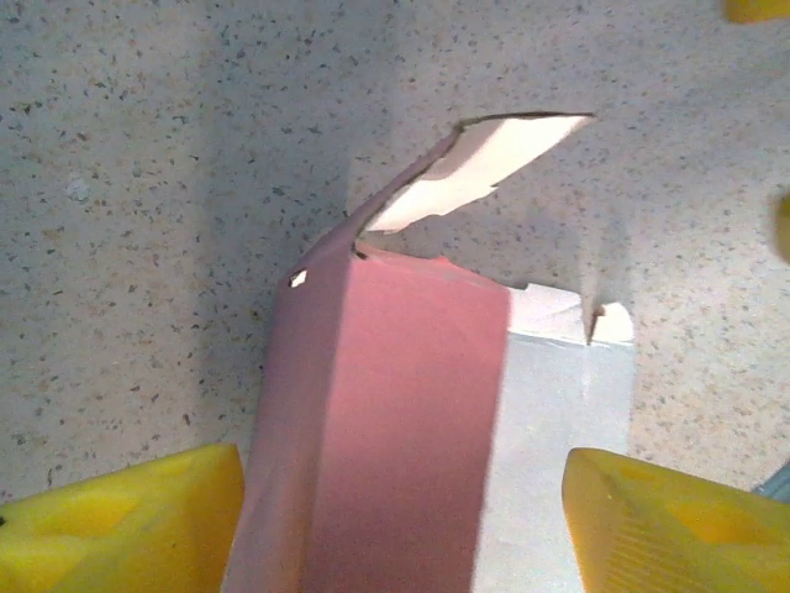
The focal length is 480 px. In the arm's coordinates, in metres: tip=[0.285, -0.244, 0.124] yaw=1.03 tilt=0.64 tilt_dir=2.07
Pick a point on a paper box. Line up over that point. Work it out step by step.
Paper box: at (435, 389)
Spot straight below the gripper: (401, 472)
Gap right in the picture ≈ -0.002 m
Gap up in the picture ≈ 0.019 m
Picture right, in the arm's axes = (cos(yaw), sin(yaw)) = (cos(1.03), sin(1.03)) = (0.515, 0.857)
Picture up, in the arm's axes = (-sin(yaw), cos(yaw)) = (-0.857, 0.515)
Move = gap right × picture right + gap up × picture up = -0.002 × (0.515, 0.857) + 0.019 × (-0.857, 0.515) = (-0.017, 0.008) m
Target = tip + move = (0.285, -0.244) + (-0.017, 0.008) = (0.268, -0.236) m
Length of the move = √((-0.017)² + 0.008²) = 0.019 m
Lined up to begin with (within 0.02 m)? 0.019 < 0.02, so yes
